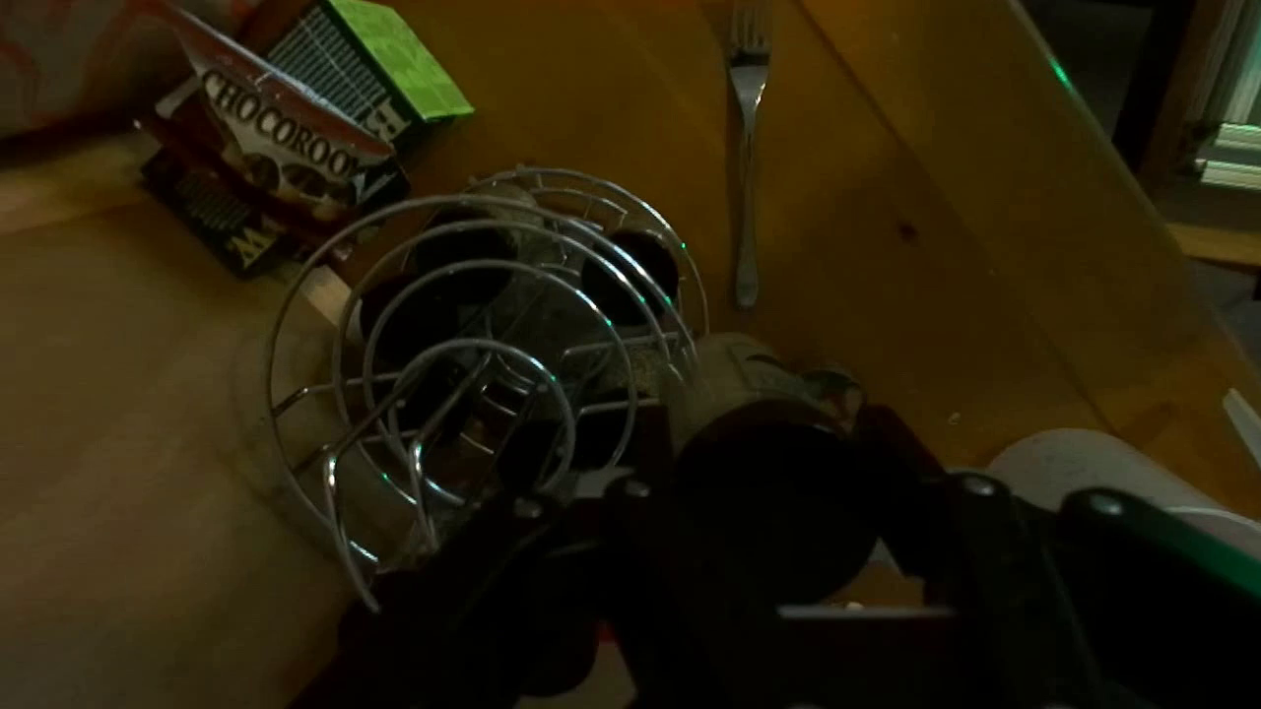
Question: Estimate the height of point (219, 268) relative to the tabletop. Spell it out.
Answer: Eight centimetres.

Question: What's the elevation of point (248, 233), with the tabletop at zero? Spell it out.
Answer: Eight centimetres.

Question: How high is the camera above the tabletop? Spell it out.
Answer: Forty-three centimetres.

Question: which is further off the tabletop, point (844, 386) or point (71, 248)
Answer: Point (71, 248).

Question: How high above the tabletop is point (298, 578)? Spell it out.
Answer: Nineteen centimetres.

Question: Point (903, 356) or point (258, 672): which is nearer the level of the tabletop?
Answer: Point (903, 356).

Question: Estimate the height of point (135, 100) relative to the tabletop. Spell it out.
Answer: Ten centimetres.

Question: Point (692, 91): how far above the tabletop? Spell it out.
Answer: Zero centimetres.

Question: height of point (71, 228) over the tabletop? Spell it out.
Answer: Thirteen centimetres.

